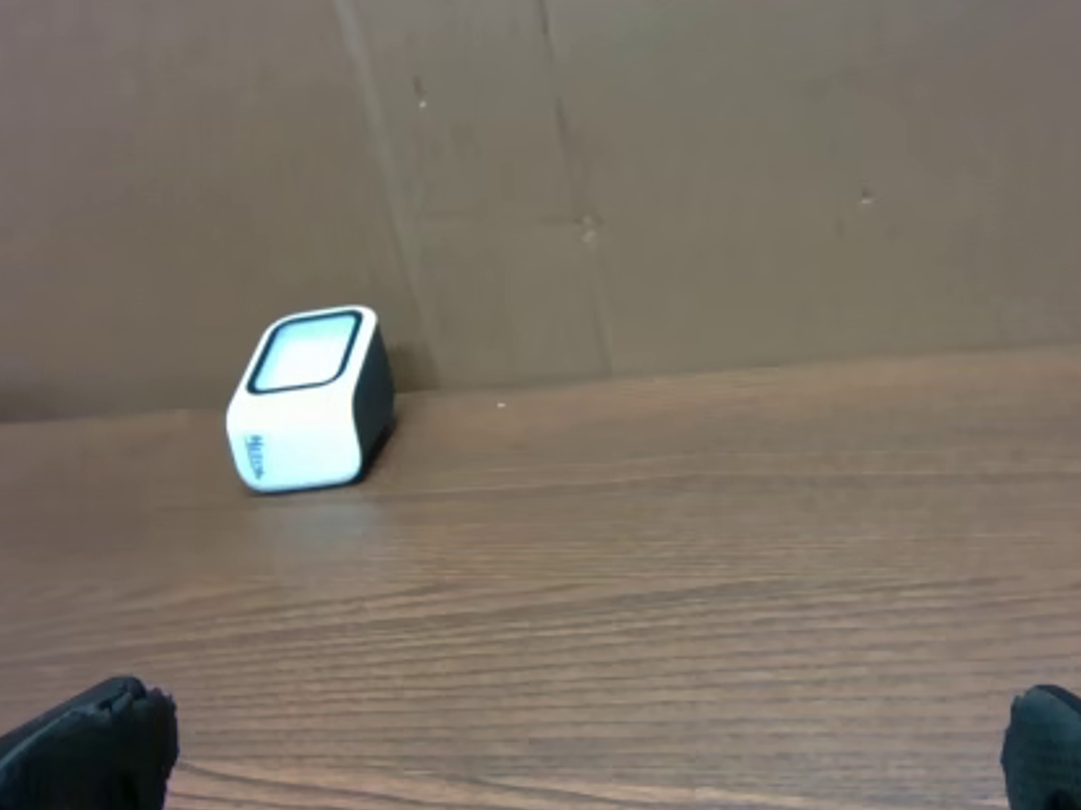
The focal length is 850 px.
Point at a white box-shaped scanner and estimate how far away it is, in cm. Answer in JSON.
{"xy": [308, 420], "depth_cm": 54.9}
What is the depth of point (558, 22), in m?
0.55
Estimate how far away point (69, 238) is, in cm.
72.3
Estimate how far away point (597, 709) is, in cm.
34.7
